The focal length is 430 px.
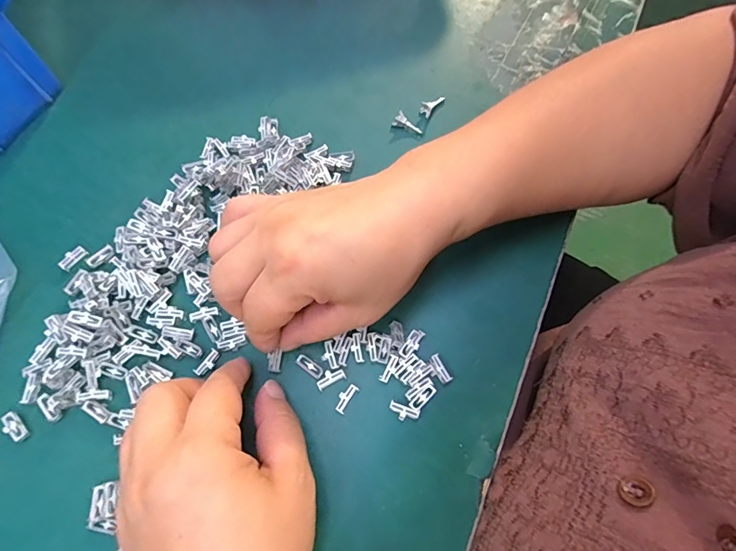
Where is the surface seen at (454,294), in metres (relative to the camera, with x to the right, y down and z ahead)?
(0.051, 0.012, 0.258)

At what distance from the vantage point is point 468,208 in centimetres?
20.5

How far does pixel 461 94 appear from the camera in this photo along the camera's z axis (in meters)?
0.309

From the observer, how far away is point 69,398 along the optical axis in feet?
0.760

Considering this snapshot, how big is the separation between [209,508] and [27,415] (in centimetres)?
14.8

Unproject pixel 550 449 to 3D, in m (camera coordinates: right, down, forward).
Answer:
(0.089, 0.085, 0.210)

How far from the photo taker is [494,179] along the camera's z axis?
0.682 feet

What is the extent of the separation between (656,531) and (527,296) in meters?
0.130

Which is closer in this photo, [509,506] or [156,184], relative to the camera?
[509,506]

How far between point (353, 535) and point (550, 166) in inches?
8.25

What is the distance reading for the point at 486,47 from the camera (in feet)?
1.052

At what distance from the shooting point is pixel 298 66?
317mm

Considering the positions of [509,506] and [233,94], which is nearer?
[509,506]

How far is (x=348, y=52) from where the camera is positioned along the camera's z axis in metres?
0.322

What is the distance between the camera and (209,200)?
273mm

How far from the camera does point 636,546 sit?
0.526 ft

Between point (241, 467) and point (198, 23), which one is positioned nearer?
point (241, 467)

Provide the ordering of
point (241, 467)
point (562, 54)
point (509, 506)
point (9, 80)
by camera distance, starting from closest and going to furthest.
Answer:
point (241, 467)
point (509, 506)
point (9, 80)
point (562, 54)

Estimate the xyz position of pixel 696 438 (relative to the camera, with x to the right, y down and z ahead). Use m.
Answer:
(0.123, 0.061, 0.163)

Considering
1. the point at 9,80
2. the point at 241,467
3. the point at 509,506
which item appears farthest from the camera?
the point at 9,80

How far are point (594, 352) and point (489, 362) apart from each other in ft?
0.174

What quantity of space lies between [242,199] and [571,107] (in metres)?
0.175

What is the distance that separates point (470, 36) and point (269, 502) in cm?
32.6
